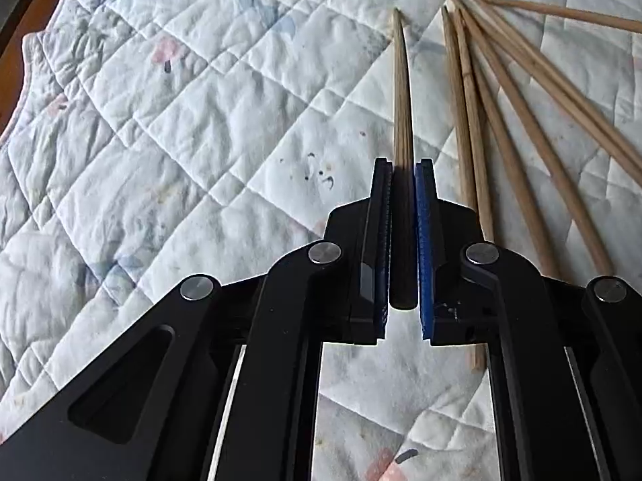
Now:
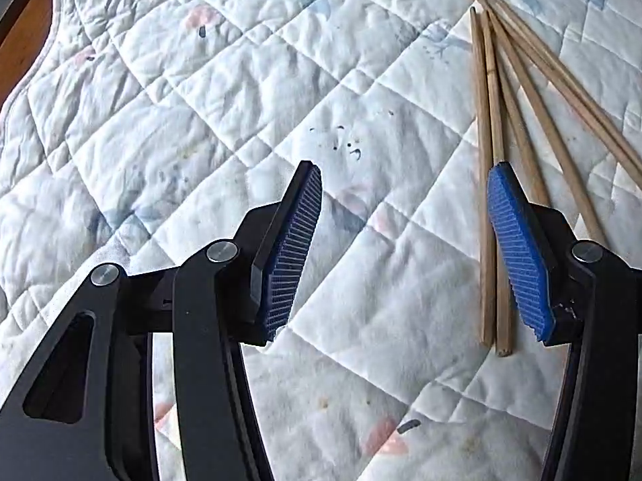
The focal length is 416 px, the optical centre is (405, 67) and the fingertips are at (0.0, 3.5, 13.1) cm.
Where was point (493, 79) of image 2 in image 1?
[469, 82]
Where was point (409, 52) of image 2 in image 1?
[379, 63]
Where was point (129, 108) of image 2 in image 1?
[103, 155]
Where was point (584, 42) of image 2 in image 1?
[566, 29]
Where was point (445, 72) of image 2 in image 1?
[418, 80]
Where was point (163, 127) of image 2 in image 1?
[136, 173]
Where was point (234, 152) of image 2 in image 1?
[207, 191]
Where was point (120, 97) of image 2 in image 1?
[94, 144]
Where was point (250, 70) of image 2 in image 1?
[216, 102]
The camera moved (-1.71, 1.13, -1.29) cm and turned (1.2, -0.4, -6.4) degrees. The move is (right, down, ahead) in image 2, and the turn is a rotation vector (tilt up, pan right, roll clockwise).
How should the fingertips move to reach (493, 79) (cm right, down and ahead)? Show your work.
Same point in image 1: (469, 82)
Lens distortion: small
With the camera's turn undone = (469, 82) rotated by (-1.2, 0.4, 6.4) degrees = (469, 98)
Shift in x = 469 − 493 = -24 px
Pixels from centre = 469 − 405 = 64 px
Depth = (focal length × move right − pixels from centre × move ahead) ÷ shift = (416 × (-1.71) − 64 × (-1.29)) ÷ (-24) = (-711.36 − (-82.56)) ÷ (-24) = -628.8 ÷ (-24) = 26.2 cm
Right of the camera = (x − centre x) × depth ÷ focal length = (493 − 405) × 26.2 ÷ 416 = 5.5 cm
Down from the camera = (y − centre y) × depth ÷ focal length = (79 − 67) × 26.2 ÷ 416 = 0.8 cm
Offset = (right, down, depth) − fingertips = (5.5, 0.8, 26.2) − (0.0, 3.5, 13.1) = (5.5, -2.7, 13.1) cm
Between the fingers? no
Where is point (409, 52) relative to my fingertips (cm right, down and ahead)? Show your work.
Same point in image 1: (379, 63)
Lens distortion: small
With the camera's turn undone = (379, 63) rotated by (-1.2, 0.4, 6.4) degrees = (382, 69)
Shift in x = 382 − 409 = -27 px
Pixels from centre = 382 − 405 = -23 px
Depth = (focal length × move right − pixels from centre × move ahead) ÷ shift = (416 × (-1.71) − (-23) × (-1.29)) ÷ (-27) = (-711.36 − 29.67) ÷ (-27) = -741.03 ÷ (-27) = 27.4 cm
Right of the camera = (x − centre x) × depth ÷ focal length = (409 − 405) × 27.4 ÷ 416 = 0.3 cm
Down from the camera = (y − centre y) × depth ÷ focal length = (52 − 67) × 27.4 ÷ 416 = -1.0 cm
Offset = (right, down, depth) − fingertips = (0.3, -1.0, 27.4) − (0.0, 3.5, 13.1) = (0.3, -4.5, 14.3) cm
Between the fingers? no
